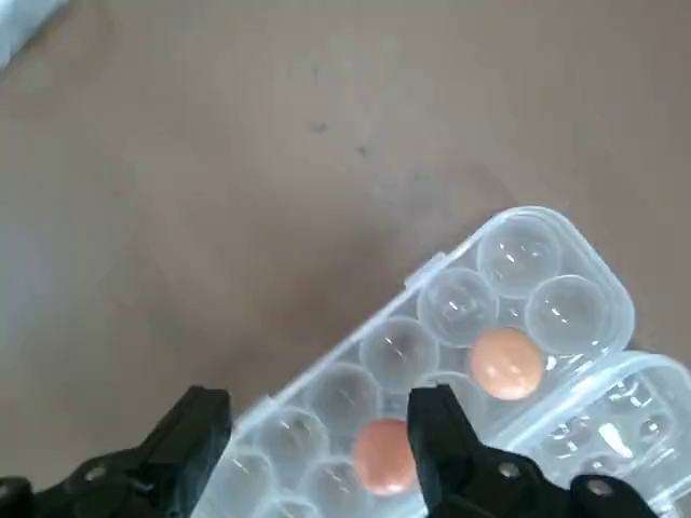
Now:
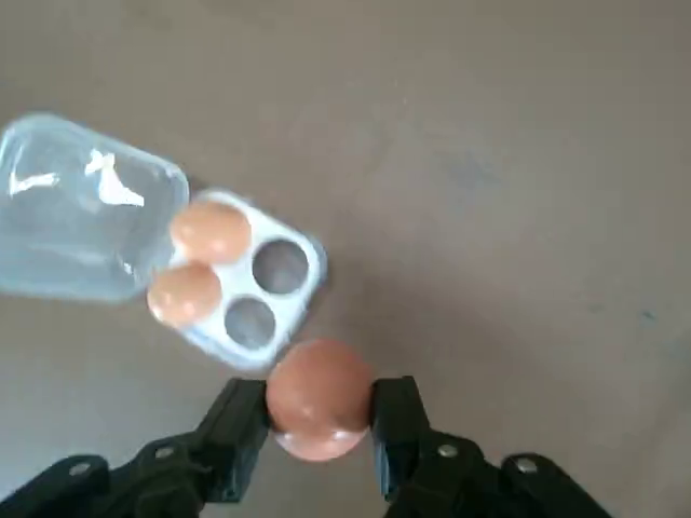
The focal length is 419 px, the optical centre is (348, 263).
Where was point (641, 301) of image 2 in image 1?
[363, 136]
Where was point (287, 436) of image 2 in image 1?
moved
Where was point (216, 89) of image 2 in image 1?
out of view
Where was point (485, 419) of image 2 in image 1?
[184, 210]
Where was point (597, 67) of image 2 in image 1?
out of view
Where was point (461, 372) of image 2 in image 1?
[175, 154]
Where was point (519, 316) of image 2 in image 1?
[247, 114]
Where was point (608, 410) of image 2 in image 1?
[300, 237]
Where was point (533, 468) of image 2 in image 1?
on the gripper
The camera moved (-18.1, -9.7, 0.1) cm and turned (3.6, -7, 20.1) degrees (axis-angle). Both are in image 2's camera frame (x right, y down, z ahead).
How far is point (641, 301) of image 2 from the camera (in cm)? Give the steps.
Match in image 1: (363, 136)
Lens distortion: small
With the camera's turn undone = (363, 136) rotated by (-3.6, 7, -20.1) degrees = (373, 157)
Parallax in x = 373 − 641 = -268 px
Pixels from centre = 373 − 348 = 25 px
Depth = (focal length × move right − pixels from centre × move ahead) ÷ parallax = (419 × (-18.1) − 25 × 0.1) ÷ (-268) = (-7583.9 − 2.5) ÷ (-268) = -7586.4 ÷ (-268) = 28.3 cm
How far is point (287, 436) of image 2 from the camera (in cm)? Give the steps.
Match in image 1: it moved, so can't triangulate
Estimated depth ≈ 12.4 cm
